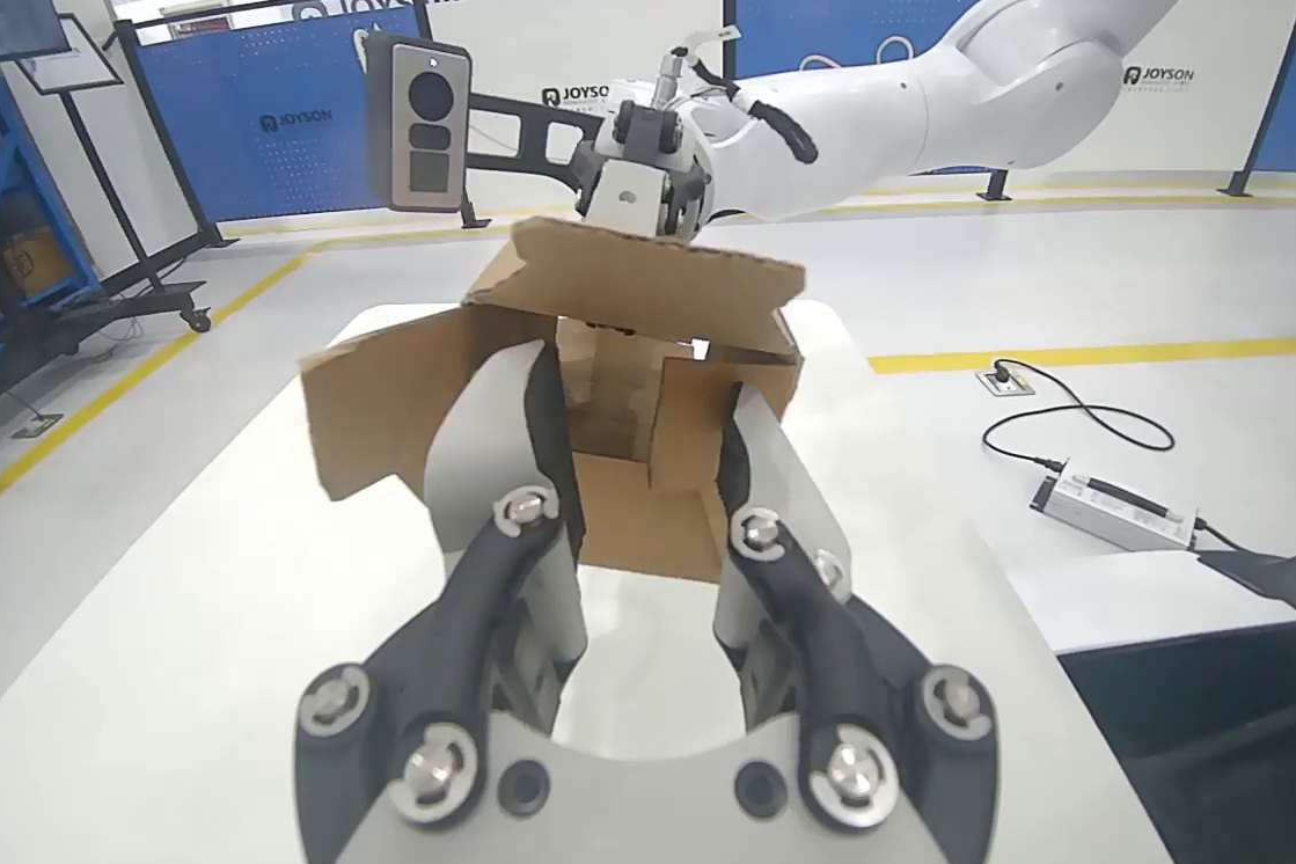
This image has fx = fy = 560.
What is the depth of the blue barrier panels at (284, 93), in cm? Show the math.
Actual size ≈ 92.2 cm
Edges: (274, 25), (303, 213)
Apparent size = √((303 - 274)² + (213 - 25)²) = 190 px
Distance = focal length × actual size / apparent size = 560 × 92.2 / 190 = 271.7 cm
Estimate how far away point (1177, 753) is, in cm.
52.6
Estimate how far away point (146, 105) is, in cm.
270.3
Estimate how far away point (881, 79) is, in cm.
36.0
